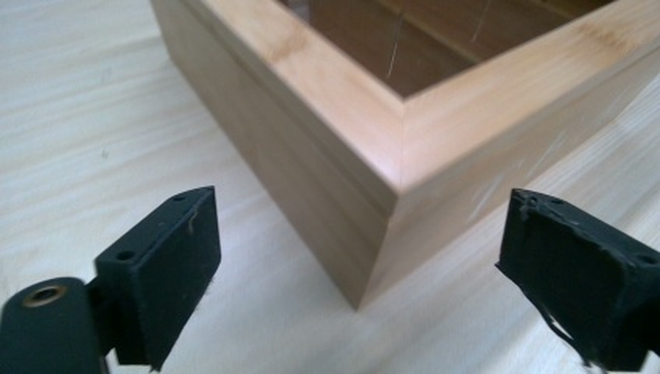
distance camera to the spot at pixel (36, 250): 6 in
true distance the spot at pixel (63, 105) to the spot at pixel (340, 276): 8 in
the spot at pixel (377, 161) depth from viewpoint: 3 in
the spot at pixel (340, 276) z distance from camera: 6 in
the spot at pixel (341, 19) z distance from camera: 8 in
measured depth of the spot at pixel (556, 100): 4 in
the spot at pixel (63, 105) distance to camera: 9 in
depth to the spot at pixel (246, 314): 6 in
